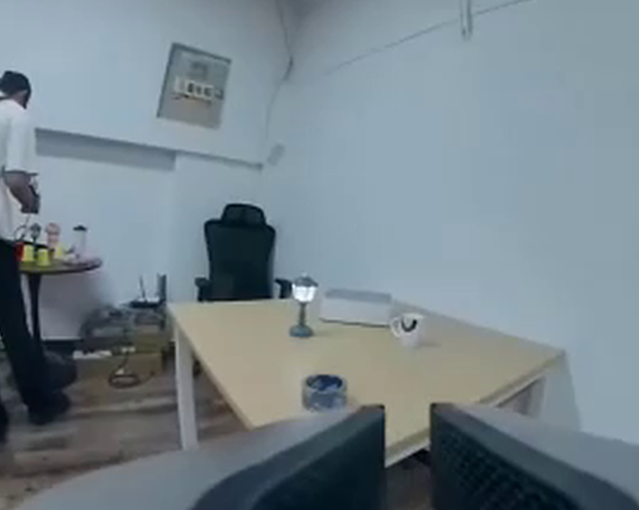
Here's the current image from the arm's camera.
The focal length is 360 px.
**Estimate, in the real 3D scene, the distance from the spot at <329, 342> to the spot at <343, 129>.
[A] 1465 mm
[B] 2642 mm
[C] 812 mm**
A

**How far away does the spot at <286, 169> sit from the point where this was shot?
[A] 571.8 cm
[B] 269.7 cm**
B

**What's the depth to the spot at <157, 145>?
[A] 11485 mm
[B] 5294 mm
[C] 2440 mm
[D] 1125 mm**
C

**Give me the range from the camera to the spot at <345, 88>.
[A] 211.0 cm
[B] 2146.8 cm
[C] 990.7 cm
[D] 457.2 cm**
A

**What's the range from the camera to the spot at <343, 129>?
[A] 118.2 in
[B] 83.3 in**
B

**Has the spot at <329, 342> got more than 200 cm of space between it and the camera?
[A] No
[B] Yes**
A

